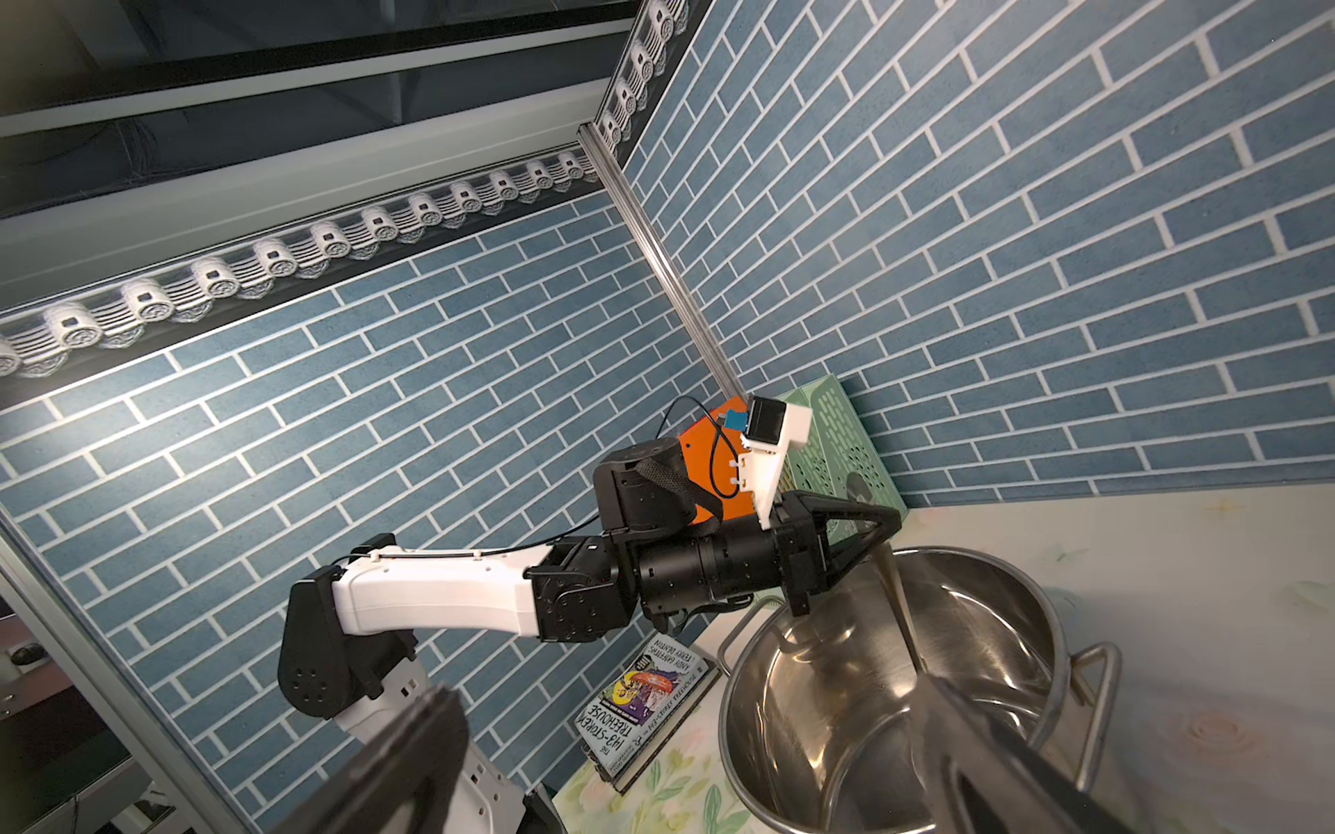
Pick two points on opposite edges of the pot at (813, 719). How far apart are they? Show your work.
Real size ≈ 27.7 cm
Edges: (724, 694), (1116, 683)
Size in the image = √((1116 - 724)² + (694 - 683)²) = 392 px
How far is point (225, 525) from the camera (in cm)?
65.1
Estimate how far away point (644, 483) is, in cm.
34.5
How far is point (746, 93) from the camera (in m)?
0.709
